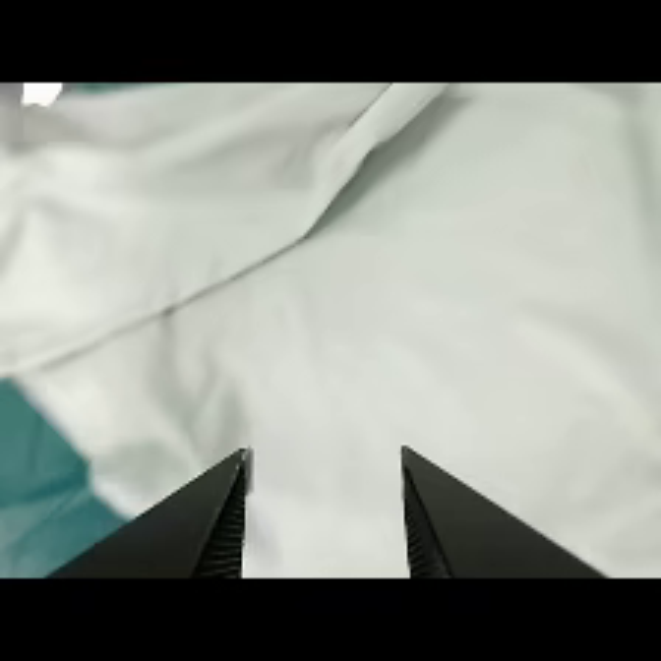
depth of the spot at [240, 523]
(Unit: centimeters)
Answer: approx. 15.3 cm
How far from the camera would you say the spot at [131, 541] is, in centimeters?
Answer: approx. 11.8 cm
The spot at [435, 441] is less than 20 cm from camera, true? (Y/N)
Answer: N
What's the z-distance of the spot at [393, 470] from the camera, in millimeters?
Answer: approx. 386 mm
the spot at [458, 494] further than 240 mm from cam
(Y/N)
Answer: N
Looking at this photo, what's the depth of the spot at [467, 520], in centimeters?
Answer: approx. 12.3 cm
